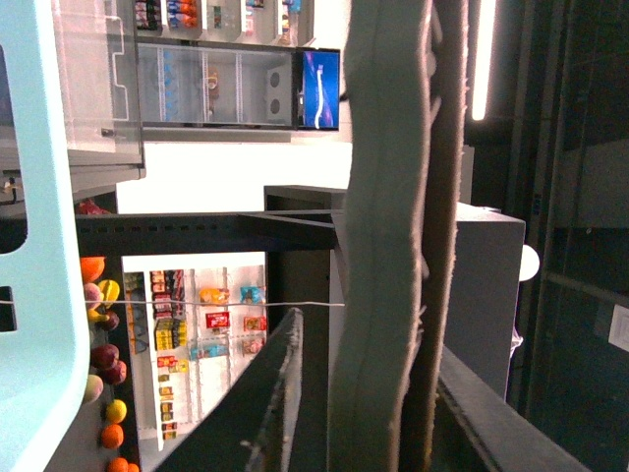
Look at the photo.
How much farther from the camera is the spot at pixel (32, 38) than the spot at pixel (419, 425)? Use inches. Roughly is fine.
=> ~4 in
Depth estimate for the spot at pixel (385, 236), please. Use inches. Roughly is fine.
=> ~3 in
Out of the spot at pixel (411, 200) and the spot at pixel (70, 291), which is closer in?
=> The spot at pixel (411, 200)
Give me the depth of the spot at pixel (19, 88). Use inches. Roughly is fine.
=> ~7 in
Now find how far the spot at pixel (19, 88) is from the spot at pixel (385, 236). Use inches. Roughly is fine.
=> ~8 in
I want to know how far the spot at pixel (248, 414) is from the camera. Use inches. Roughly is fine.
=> ~3 in
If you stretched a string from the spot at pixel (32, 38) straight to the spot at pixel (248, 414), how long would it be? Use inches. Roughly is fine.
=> ~8 in
